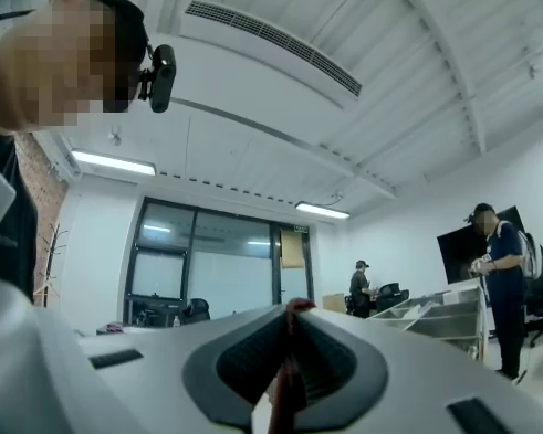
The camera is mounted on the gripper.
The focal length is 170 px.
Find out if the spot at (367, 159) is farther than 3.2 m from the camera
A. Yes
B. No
B.
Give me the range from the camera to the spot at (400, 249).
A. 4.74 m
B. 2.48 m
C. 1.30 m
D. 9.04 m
B.
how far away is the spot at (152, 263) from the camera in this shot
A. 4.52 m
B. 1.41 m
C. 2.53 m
C.
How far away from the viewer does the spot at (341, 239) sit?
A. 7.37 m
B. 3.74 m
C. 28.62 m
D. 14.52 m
B.
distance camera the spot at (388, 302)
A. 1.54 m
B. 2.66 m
A.
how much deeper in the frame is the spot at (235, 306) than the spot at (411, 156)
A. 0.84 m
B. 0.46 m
A.
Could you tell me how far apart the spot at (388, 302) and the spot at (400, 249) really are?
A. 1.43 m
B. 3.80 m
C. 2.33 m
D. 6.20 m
A.
